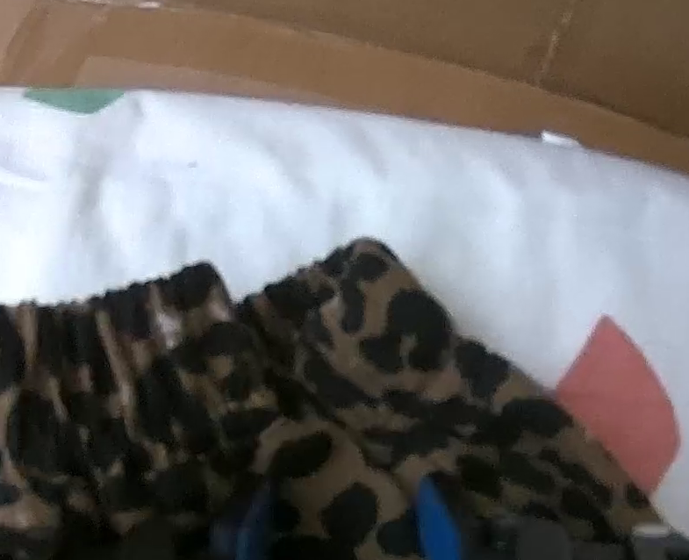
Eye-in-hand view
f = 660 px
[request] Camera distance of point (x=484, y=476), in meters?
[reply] 0.130 meters
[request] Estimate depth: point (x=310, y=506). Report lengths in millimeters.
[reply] 129 millimeters
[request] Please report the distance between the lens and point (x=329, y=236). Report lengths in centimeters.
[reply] 17.9 centimeters
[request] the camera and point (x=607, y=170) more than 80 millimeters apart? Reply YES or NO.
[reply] YES
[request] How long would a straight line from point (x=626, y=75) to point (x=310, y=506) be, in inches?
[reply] 7.7 inches
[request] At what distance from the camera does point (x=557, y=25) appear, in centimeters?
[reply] 21.9 centimeters
